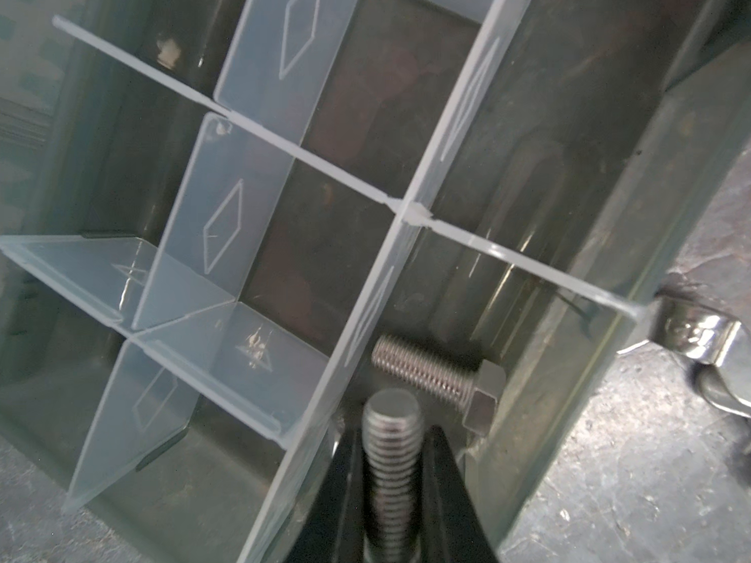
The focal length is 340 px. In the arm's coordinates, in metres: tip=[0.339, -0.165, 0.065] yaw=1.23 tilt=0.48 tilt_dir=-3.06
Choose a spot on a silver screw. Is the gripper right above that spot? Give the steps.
Silver screw: pixel (390, 468)
Where the gripper would land: (389, 451)
Offset right in the picture ~ 0.003 m
Offset up in the picture ~ 0.003 m
Picture right, in the arm's axes = (cos(yaw), sin(yaw)) = (cos(1.23), sin(1.23)) = (0.334, 0.942)
Picture up, in the arm's axes = (-sin(yaw), cos(yaw)) = (-0.942, 0.334)
Move = offset right * picture right + offset up * picture up = 0.003 * (0.334, 0.942) + 0.003 * (-0.942, 0.334) = (-0.002, 0.004) m
New position = tip + move = (0.339, -0.165) + (-0.002, 0.004) = (0.337, -0.161) m
Distance to move = sqrt((-0.002)**2 + 0.004**2) = 0.004 m
Lined up (within 0.02 m)? 0.004 < 0.02, so yes
